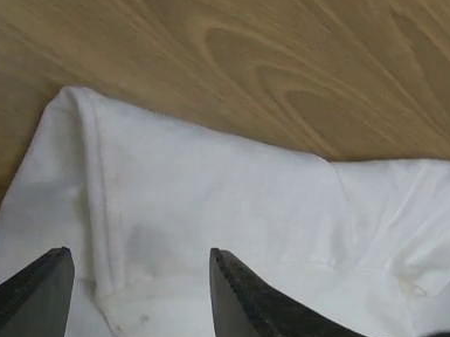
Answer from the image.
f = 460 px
The cloth seen at x=406, y=250 lies ahead of the gripper tips, along the gripper axis, by 8.6cm.
In the photo, the cloth seen at x=406, y=250 is found to the right of the gripper.
